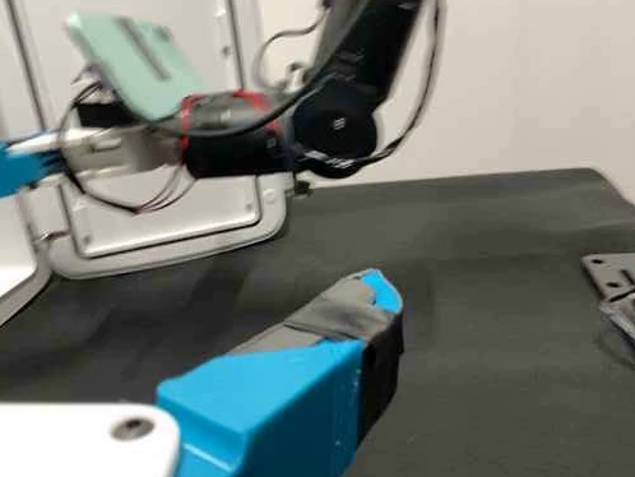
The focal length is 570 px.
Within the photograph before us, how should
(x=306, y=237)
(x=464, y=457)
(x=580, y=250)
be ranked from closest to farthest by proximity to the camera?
1. (x=464, y=457)
2. (x=580, y=250)
3. (x=306, y=237)

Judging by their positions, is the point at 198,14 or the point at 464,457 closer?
the point at 464,457

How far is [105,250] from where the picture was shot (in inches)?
24.59

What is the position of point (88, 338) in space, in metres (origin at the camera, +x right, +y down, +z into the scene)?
(-0.205, 0.090, 0.506)

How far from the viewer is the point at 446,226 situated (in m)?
0.654

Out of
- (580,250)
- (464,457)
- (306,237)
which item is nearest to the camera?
(464,457)

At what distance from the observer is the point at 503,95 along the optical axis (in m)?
0.781

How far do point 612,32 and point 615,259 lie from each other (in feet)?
1.245

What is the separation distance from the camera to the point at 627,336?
421mm

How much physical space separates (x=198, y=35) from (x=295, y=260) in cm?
25.9

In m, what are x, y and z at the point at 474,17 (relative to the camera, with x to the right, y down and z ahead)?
(0.202, -0.285, 0.747)

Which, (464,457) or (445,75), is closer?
(464,457)

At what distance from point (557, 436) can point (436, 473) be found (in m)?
0.075

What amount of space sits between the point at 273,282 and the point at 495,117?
0.418 metres

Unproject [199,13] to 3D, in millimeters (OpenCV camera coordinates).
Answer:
(-123, -234, 587)

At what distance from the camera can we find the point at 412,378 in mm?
401

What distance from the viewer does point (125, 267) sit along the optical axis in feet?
2.074

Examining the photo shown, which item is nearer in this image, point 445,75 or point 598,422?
point 598,422

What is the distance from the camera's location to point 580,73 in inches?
30.16

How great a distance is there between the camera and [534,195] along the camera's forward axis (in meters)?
0.714

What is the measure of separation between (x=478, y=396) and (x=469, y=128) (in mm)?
504

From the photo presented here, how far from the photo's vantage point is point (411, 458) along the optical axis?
332 mm

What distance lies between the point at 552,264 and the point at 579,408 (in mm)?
206
